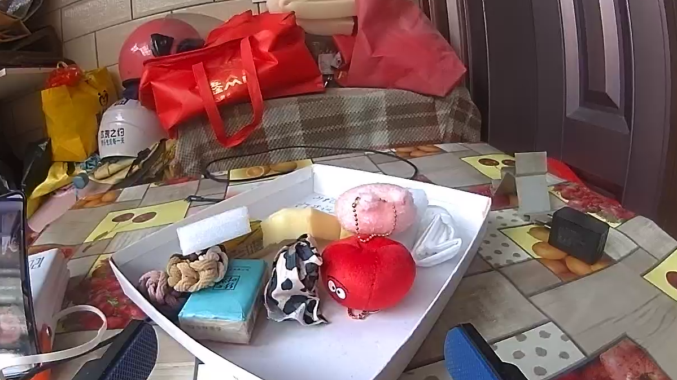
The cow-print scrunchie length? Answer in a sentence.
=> Taking its longest dimension, the cow-print scrunchie measures about 5.5 centimetres.
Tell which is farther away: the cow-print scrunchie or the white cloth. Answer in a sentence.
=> Comparing how far the cow-print scrunchie and the white cloth are from the camera, the farther is the white cloth.
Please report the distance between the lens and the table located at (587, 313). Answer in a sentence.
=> The estimated depth of the table from the camera is 20.9 centimetres.
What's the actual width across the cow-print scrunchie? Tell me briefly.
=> Edge to edge, the cow-print scrunchie spans 3.9 centimetres.
